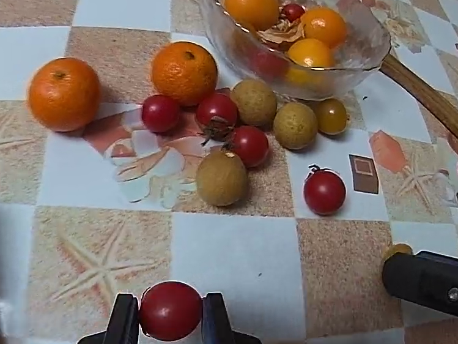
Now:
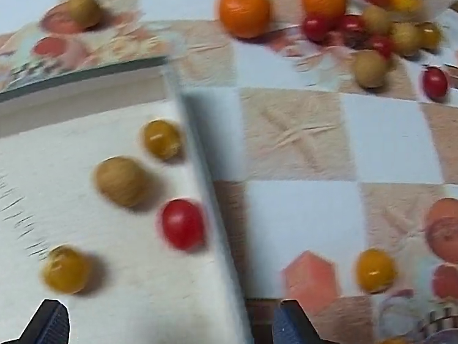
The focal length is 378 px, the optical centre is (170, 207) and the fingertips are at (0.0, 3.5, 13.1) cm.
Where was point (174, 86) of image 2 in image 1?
out of view
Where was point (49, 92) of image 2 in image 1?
out of view
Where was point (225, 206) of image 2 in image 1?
out of view
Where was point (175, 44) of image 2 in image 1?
out of view
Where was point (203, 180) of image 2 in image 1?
out of view
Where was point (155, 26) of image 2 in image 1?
out of view
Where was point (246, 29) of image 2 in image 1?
[61, 120]
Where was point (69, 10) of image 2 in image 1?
out of view
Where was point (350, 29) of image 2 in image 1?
[209, 116]
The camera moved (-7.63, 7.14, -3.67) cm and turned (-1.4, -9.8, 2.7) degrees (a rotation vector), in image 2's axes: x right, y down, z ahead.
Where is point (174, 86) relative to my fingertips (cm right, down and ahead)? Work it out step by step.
Same point in image 1: out of view, so can't triangulate
Depth ≈ 18.8 cm
Right of the camera ≈ 0.2 cm
Down from the camera ≈ -6.3 cm
Offset = (right, down, depth) - fingertips = (0.2, -6.3, 18.8) - (0.0, 3.5, 13.1) = (0.2, -9.8, 5.7) cm
Between the fingers? no
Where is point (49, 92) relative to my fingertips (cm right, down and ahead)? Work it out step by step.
Same point in image 1: out of view, so can't triangulate
Depth ≈ 19.7 cm
Right of the camera ≈ -6.8 cm
Down from the camera ≈ -6.4 cm
Offset = (right, down, depth) - fingertips = (-6.8, -6.4, 19.7) - (0.0, 3.5, 13.1) = (-6.8, -9.9, 6.6) cm
Between the fingers? no
